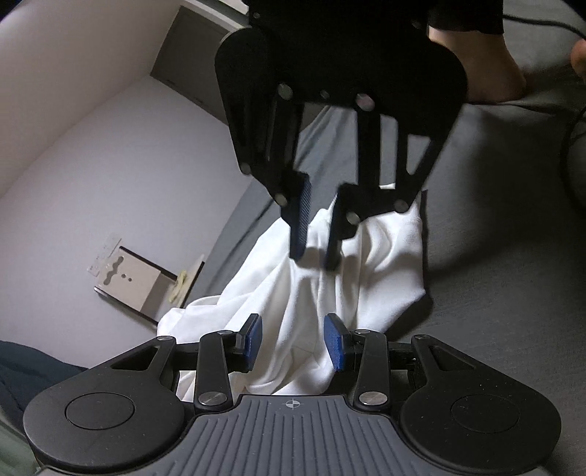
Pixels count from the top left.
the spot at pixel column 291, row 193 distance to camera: 14.9 cm
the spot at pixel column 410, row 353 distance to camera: 9.4 cm
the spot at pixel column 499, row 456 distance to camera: 3.9 cm
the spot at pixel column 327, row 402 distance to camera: 6.7 cm
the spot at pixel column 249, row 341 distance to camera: 11.8 cm
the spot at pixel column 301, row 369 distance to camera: 16.8 cm
